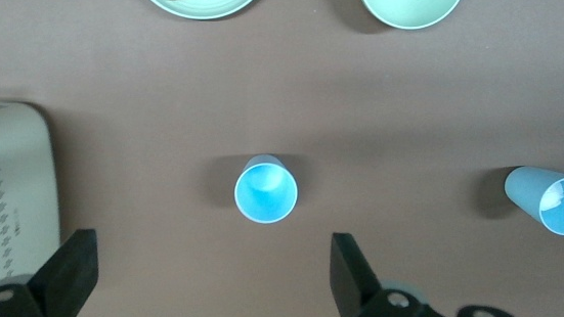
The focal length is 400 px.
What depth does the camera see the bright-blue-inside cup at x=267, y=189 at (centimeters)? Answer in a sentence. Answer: The bright-blue-inside cup at x=267, y=189 appears at a camera distance of 56.4 cm.
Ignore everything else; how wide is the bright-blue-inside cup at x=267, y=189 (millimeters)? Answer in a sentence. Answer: A gripper closing on the bright-blue-inside cup at x=267, y=189 needs an opening of about 80 mm.
